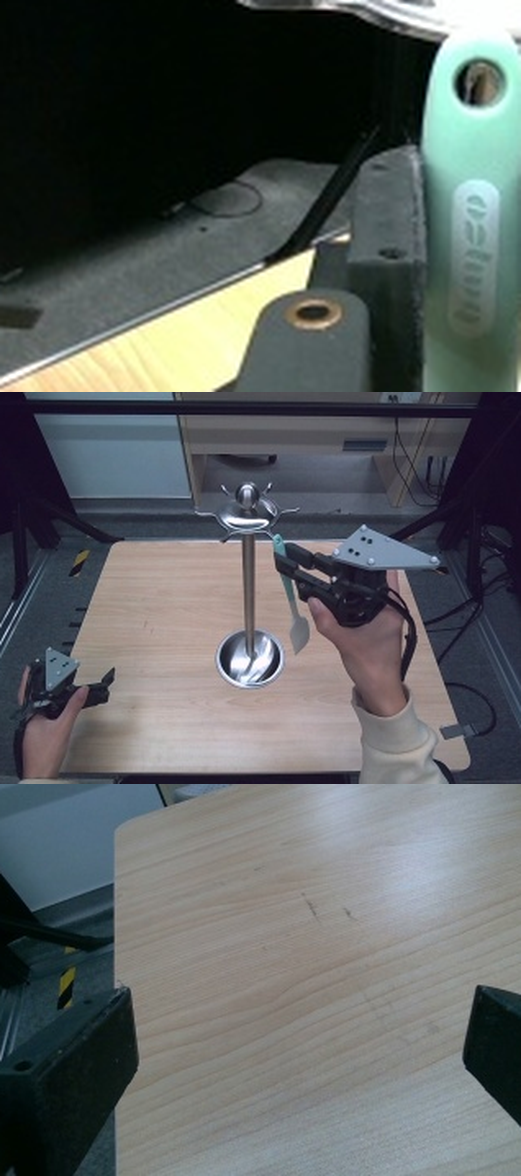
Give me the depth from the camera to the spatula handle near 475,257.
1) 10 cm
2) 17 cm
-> 1
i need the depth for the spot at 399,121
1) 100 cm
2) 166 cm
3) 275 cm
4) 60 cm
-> 2
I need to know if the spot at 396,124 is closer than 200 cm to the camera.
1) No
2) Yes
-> 2
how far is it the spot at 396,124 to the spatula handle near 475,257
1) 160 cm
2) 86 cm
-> 1
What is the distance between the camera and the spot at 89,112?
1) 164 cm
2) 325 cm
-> 1
